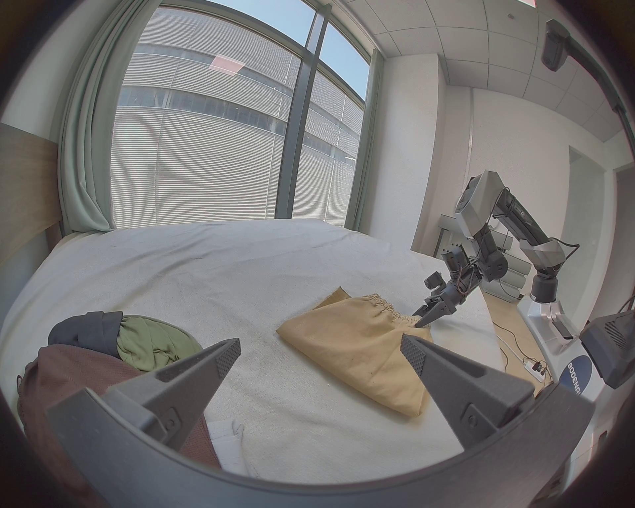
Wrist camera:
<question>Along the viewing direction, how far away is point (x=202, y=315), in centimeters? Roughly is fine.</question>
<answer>28 cm</answer>
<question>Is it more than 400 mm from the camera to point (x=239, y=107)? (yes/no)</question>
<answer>Yes</answer>
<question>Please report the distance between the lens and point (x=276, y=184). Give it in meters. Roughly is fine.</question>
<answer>1.47 m</answer>
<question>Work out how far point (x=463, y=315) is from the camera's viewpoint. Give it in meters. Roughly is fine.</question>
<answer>0.41 m</answer>
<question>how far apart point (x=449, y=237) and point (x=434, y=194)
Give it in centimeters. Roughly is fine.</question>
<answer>64 cm</answer>
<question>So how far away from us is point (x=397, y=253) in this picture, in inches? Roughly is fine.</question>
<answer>37 in</answer>
